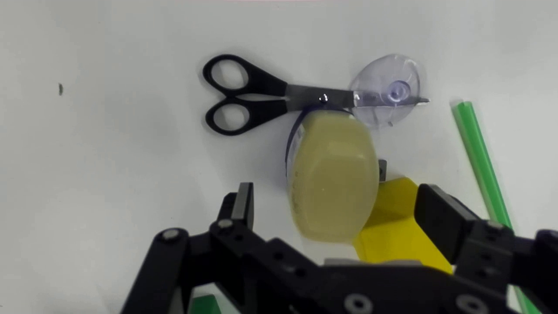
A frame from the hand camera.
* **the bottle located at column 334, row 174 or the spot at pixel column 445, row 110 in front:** The bottle located at column 334, row 174.
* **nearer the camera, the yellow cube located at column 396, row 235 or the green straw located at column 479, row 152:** The yellow cube.
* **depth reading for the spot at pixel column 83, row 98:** 197 millimeters.
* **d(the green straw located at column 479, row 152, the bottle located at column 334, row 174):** 128 millimeters.
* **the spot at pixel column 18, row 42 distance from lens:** 186 millimeters.
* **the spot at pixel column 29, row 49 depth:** 187 millimeters.
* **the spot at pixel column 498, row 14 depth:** 182 millimeters.
